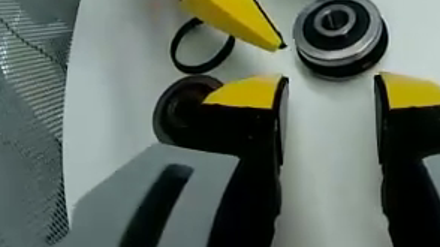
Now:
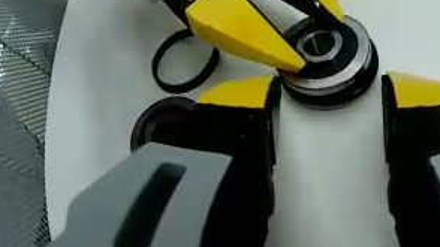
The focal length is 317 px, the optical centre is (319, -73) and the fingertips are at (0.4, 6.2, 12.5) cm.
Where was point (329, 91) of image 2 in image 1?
[341, 63]
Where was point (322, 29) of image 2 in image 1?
[338, 5]
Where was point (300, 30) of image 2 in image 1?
[317, 7]
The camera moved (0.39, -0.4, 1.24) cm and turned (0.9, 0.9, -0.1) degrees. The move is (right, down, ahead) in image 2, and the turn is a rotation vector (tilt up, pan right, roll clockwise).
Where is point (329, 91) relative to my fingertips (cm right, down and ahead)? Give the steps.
In image 1: (341, 63)
Lens distortion: too large to triangulate
Depth by eye ≈ 11.2 cm
Right of the camera ≈ 0.4 cm
Down from the camera ≈ 6.4 cm
Offset = (right, down, depth) − fingertips = (0.4, 6.4, 11.2) − (0.4, 6.2, 12.5) = (0.0, 0.2, -1.3) cm
Would the fingertips close on that exact spot? yes
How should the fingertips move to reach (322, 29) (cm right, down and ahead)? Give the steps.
In image 1: (338, 5)
Lens distortion: too large to triangulate
Depth by eye ≈ 13.2 cm
Right of the camera ≈ 0.1 cm
Down from the camera ≈ 4.4 cm
Offset = (right, down, depth) − fingertips = (0.1, 4.4, 13.2) − (0.4, 6.2, 12.5) = (-0.3, -1.8, 0.7) cm
Would the fingertips close on that exact spot? maybe
